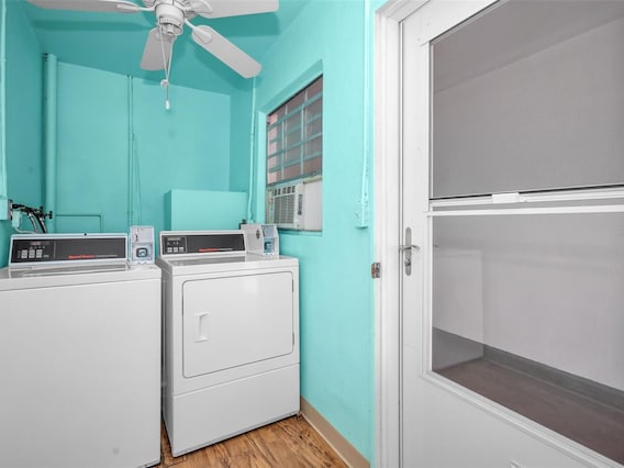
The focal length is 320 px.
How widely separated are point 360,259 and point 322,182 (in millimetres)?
588

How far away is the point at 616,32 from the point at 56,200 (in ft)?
11.4

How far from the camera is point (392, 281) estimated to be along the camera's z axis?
58.7 inches

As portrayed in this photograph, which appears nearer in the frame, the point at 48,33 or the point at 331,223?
the point at 331,223

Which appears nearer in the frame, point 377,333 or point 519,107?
point 519,107

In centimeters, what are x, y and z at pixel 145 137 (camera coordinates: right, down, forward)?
(-157, -91, 301)

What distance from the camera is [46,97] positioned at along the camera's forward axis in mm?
2542

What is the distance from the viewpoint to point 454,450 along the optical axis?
1270mm

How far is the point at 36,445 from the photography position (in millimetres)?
1378

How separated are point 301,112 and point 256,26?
0.65 meters

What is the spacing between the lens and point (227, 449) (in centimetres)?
177

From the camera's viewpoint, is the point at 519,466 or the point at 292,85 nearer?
the point at 519,466

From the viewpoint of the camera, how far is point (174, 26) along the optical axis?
5.13 ft

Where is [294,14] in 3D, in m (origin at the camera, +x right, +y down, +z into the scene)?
(-0.11, -1.43, 2.10)

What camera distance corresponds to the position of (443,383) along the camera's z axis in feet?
4.34

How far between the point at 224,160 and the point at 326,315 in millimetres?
2204

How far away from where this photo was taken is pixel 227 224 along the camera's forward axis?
2.95 metres

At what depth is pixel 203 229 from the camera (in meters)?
2.86

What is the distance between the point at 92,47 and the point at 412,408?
3.25m

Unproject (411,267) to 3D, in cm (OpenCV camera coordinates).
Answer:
(45, 15, 145)

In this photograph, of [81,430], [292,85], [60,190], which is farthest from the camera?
[60,190]

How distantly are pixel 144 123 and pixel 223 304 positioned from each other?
2.16 meters

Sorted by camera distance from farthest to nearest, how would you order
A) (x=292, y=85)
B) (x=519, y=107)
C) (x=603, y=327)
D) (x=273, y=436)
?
(x=292, y=85) > (x=273, y=436) > (x=519, y=107) > (x=603, y=327)
